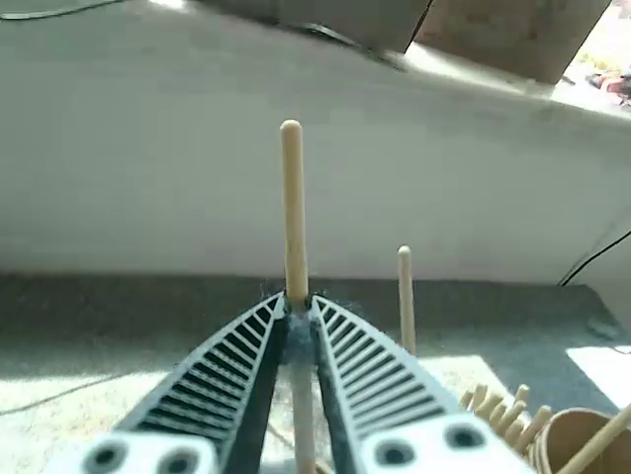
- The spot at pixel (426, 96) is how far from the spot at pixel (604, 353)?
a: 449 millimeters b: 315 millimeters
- a
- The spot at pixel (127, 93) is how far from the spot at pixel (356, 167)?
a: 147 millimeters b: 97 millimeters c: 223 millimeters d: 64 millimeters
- c
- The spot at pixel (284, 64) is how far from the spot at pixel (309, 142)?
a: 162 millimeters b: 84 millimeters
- b
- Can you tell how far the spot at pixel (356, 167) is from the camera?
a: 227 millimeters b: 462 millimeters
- b
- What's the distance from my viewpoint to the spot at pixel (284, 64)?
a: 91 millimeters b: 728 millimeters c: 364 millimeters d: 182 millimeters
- c
